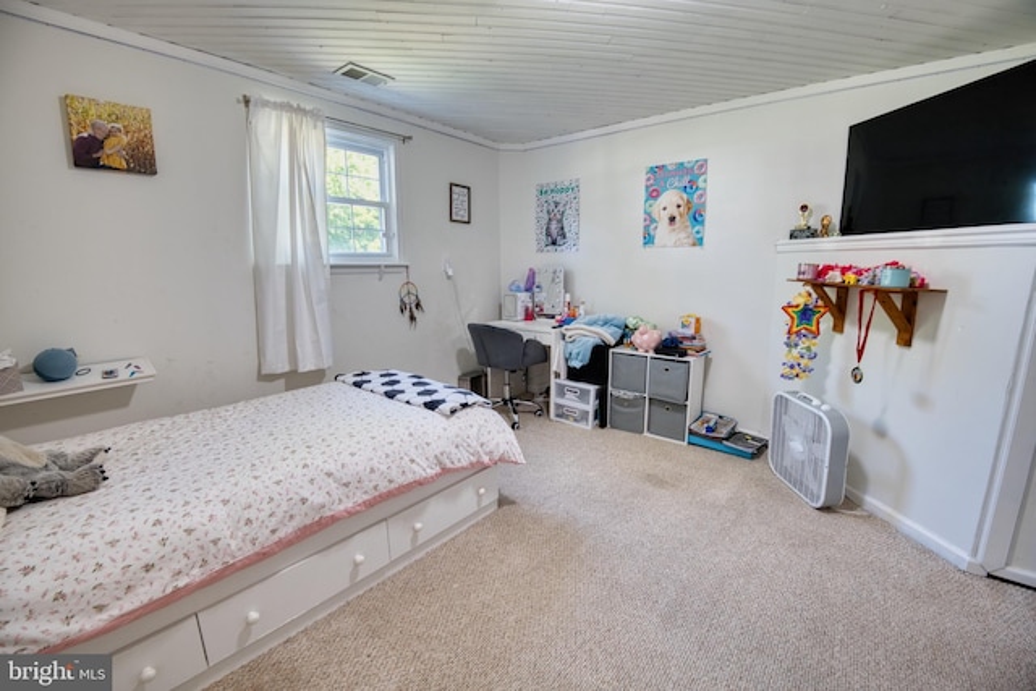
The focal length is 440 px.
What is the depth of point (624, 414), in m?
3.38
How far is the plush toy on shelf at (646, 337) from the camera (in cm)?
324.0
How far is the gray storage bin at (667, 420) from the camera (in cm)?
320.9
